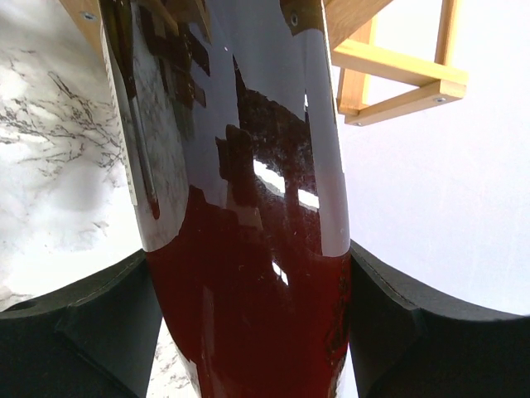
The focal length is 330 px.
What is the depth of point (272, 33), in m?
0.085
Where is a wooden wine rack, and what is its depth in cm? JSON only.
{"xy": [440, 83], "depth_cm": 19.9}
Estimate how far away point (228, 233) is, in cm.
9.2
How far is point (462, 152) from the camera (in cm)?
39.3
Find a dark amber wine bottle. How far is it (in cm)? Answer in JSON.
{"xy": [219, 82], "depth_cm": 8.5}
